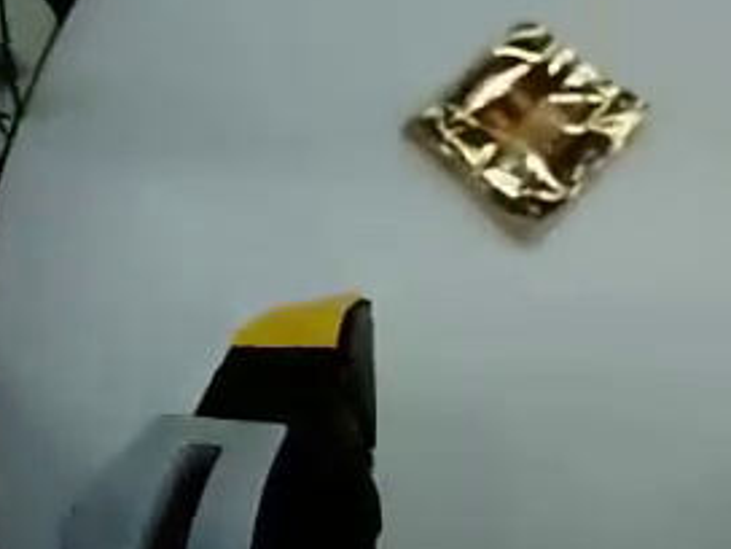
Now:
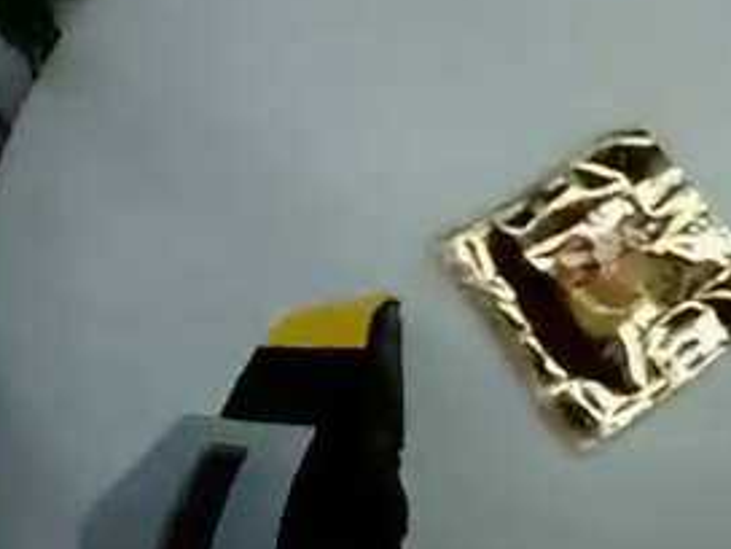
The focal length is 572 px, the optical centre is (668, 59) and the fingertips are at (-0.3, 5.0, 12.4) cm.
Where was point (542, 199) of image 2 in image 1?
[472, 80]
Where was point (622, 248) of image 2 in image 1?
[535, 101]
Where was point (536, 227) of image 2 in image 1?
[472, 98]
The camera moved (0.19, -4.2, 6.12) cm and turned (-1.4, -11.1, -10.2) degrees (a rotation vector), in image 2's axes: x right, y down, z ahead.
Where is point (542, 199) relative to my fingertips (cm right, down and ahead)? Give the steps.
Same point in image 1: (472, 80)
Lens distortion: small
Without the rotation = (472, 80) rotated by (1.4, 11.1, 10.2) degrees = (590, 42)
Parallax in y = 42 - 199 = -157 px
Pixels from centre = 42 - 59 = -17 px
Depth = (focal length * move down - pixels from centre * move ahead) / parallax = (572 * (-4.2) - (-17) * 6.12) / (-157) = (-2402.4 - (-104.04)) / (-157) = -2298.36 / (-157) = 14.6 cm
Right of the camera ≈ -3.3 cm
Down from the camera ≈ 3.7 cm
Offset = (right, down, depth) - fingertips = (-3.3, 3.7, 14.6) - (-0.3, 5.0, 12.4) = (-3.0, -1.3, 2.2) cm
Between the fingers? no
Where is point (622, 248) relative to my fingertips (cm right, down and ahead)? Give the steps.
Same point in image 1: (535, 101)
Lens distortion: small
Without the rotation = (535, 101) rotated by (1.4, 11.1, 10.2) degrees = (644, 72)
Parallax in y = 72 - 248 = -176 px
Pixels from centre = 72 - 59 = 13 px
Depth = (focal length * move down - pixels from centre * move ahead) / parallax = (572 * (-4.2) - 13 * 6.12) / (-176) = (-2402.4 - 79.56) / (-176) = -2481.96 / (-176) = 14.1 cm
Right of the camera ≈ -1.2 cm
Down from the camera ≈ 4.9 cm
Offset = (right, down, depth) - fingertips = (-1.2, 4.9, 14.1) - (-0.3, 5.0, 12.4) = (-0.9, -0.1, 1.7) cm
Between the fingers? no
